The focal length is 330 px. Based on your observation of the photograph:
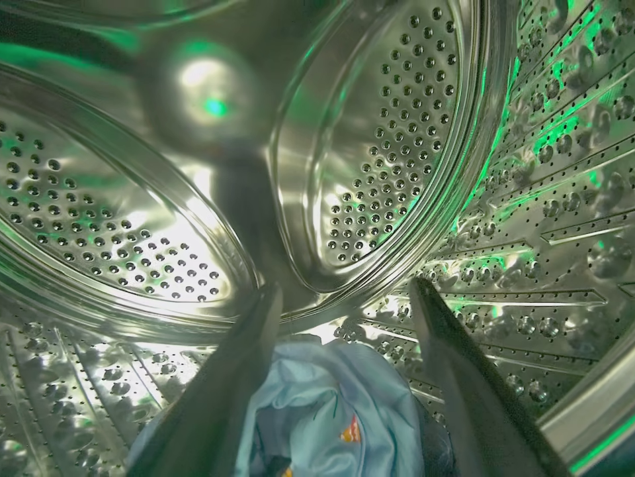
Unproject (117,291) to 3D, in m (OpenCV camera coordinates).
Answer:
(-0.220, 0.058, 0.381)

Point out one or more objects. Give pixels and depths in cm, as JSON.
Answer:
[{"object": "light-blue garment", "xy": [328, 410], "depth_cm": 16.9}, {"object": "drum", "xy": [593, 165], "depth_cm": 19.5}]

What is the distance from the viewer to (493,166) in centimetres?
29.6

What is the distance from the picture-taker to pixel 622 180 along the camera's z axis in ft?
0.578

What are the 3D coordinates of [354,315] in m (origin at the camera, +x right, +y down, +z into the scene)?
(0.045, 0.095, 0.398)

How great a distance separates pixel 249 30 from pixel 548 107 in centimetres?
23.8

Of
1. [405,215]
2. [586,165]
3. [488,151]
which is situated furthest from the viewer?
[405,215]

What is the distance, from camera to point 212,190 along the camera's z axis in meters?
0.317

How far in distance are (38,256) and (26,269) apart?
0.017 m

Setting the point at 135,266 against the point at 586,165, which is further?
the point at 135,266

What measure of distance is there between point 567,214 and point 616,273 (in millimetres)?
54

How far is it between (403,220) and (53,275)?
37.9 cm

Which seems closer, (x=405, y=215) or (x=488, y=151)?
(x=488, y=151)

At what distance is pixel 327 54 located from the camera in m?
0.267

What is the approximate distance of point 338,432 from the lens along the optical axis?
0.168 m

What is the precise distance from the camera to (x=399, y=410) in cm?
18.1

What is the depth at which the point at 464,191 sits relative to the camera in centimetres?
33.2

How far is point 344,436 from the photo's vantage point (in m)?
0.169
